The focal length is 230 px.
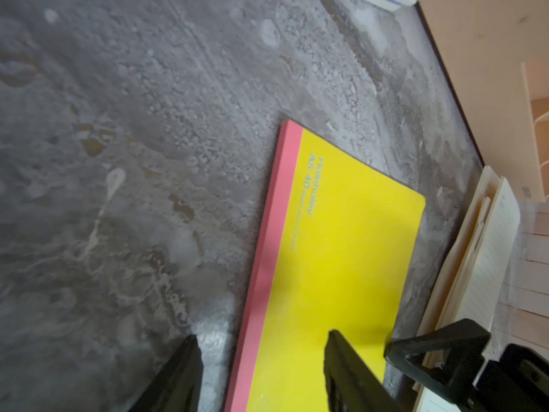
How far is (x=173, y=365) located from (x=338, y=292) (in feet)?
0.329

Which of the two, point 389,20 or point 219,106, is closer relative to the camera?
point 219,106

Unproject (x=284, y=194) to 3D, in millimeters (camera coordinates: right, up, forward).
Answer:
(4, 5, 111)

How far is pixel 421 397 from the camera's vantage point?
7.76 inches

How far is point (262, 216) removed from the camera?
10.8 centimetres

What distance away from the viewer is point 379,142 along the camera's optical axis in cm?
16.1

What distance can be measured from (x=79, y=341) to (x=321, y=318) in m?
0.113

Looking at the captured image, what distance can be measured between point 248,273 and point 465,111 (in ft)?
0.835

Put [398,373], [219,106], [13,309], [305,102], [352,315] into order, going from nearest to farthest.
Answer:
[13,309] → [219,106] → [305,102] → [352,315] → [398,373]

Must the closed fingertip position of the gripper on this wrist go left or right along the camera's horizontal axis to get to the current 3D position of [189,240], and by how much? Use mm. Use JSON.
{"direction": "left", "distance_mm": 29}

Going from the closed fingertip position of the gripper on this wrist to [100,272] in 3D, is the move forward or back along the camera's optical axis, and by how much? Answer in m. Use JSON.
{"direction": "back", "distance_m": 0.022}

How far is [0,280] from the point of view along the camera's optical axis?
59 mm

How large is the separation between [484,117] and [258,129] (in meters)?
0.242

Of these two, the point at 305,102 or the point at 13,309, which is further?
the point at 305,102

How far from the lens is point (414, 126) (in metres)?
0.187

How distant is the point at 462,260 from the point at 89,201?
311 millimetres

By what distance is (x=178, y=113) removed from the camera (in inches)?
3.27

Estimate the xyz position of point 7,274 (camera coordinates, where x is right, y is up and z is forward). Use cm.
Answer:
(-7.4, -1.8, 5.9)

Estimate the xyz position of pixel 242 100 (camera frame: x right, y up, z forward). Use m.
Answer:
(-0.014, 0.042, 0.098)

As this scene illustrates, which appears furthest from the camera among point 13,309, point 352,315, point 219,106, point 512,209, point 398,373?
point 512,209

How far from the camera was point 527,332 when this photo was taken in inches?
22.93

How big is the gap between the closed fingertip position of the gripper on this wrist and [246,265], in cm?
3.0

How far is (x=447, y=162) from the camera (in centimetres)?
23.3

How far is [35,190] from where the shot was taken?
0.203 feet

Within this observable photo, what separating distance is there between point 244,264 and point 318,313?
59 mm

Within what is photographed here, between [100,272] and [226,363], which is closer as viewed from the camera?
[100,272]

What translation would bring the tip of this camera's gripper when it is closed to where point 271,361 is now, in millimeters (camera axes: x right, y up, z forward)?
(3, -21, 21)
